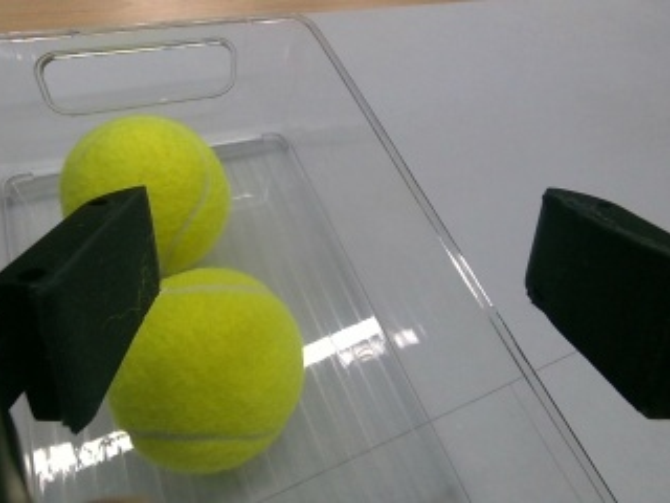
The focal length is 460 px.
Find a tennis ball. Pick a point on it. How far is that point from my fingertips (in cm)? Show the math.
Where the fingertips would meet: at (334, 231), depth ~ 10.8 cm
Tennis ball: at (210, 374), depth ~ 13.8 cm
Forward = object depth - fingertip depth = 13.8 - 10.8 = 3.0 cm
Right of the fingertips ~ -3.6 cm
Down from the fingertips ~ 4.2 cm
Total distance = sqrt(forward**2 + right**2 + down**2) = sqrt(3.0**2 + (-3.6)**2 + 4.2**2) = 6.3 cm
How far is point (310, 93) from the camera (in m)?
0.288
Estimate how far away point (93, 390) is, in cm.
7.3
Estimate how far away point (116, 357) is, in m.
0.081
